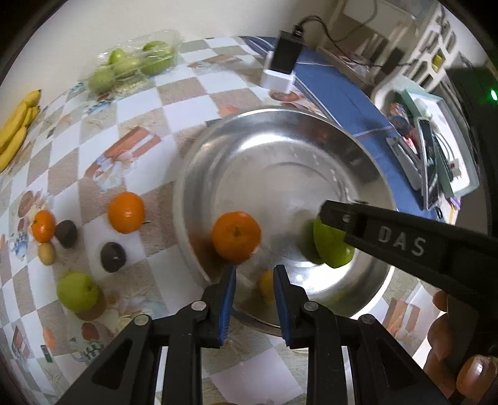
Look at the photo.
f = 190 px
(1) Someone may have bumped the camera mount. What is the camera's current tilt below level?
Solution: 66°
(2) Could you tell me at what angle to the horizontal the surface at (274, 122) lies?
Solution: 56°
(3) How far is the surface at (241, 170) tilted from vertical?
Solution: 86°
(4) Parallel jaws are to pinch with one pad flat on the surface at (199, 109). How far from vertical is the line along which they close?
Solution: 0°
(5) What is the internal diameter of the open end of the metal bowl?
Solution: 8 inches
